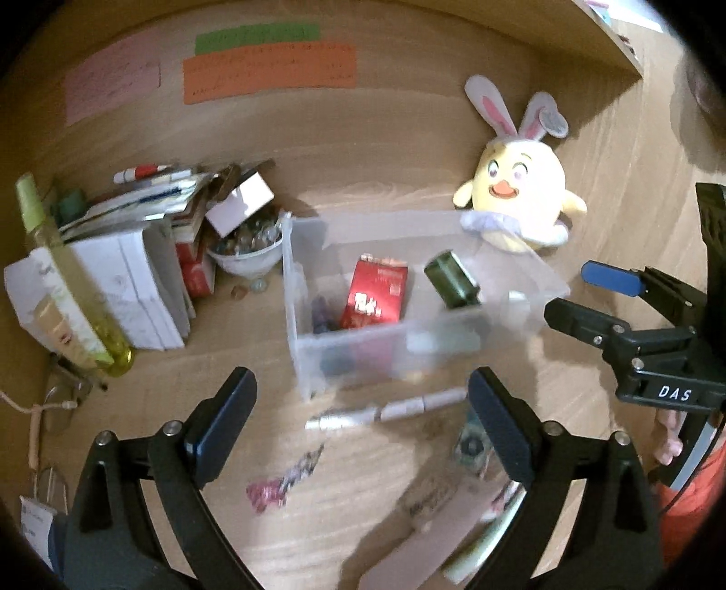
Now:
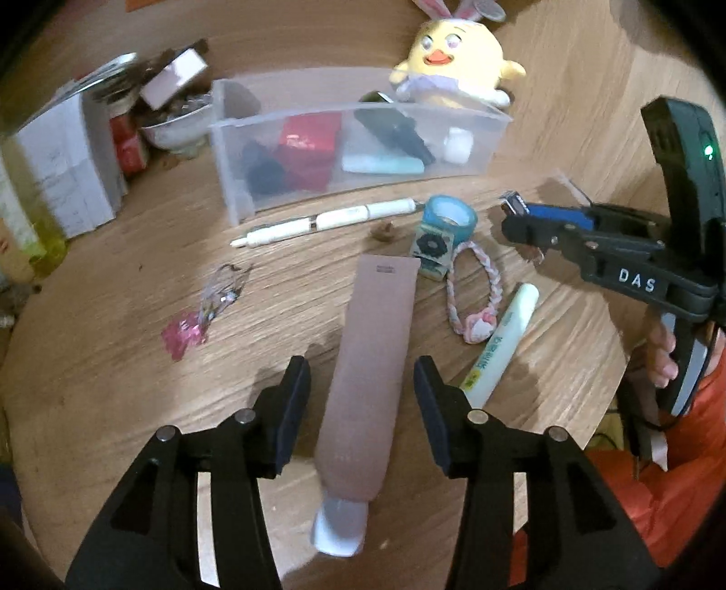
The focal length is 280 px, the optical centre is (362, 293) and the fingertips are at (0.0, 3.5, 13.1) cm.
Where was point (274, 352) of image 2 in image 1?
[339, 523]
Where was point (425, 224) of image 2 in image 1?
[469, 424]
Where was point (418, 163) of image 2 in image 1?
[476, 339]
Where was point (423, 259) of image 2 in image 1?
[462, 459]
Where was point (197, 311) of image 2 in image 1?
[277, 481]
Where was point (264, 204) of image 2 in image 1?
[334, 383]
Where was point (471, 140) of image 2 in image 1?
[528, 309]
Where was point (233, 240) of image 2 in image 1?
[305, 419]
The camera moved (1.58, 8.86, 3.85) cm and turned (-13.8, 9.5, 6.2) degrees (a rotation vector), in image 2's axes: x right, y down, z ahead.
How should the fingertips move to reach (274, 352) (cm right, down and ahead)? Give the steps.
Same point in image 1: (339, 523)
Lens distortion: too large to triangulate
Estimated depth: about 13.1 cm
Right of the camera: about -4.3 cm
Down from the camera: about 2.9 cm
From the fingertips = (right, down, depth) - fingertips = (-4.3, 2.9, 13.1) - (0.0, 3.5, 13.1) = (-4.3, -0.6, 0.0) cm
Between the fingers? maybe
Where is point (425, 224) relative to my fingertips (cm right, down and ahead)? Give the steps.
Same point in image 1: (469, 424)
Lens distortion: too large to triangulate
Estimated depth: about 17.7 cm
Right of the camera: about 4.1 cm
Down from the camera: about -4.5 cm
From the fingertips = (right, down, depth) - fingertips = (4.1, -4.5, 17.7) - (0.0, 3.5, 13.1) = (4.1, -8.0, 4.6) cm
Between the fingers? no
